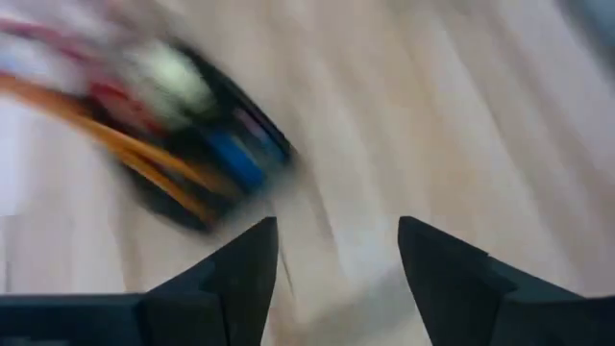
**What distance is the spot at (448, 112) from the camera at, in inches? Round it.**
Close to 12 inches.

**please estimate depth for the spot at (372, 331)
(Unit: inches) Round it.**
The depth is 10 inches.

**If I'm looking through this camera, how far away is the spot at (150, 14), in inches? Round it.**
15 inches, roughly.

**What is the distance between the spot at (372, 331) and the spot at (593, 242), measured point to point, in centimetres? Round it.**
Somewhere around 21 centimetres.

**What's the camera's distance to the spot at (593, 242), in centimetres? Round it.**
I'd say 27 centimetres.

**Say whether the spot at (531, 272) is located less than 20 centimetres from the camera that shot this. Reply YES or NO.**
NO

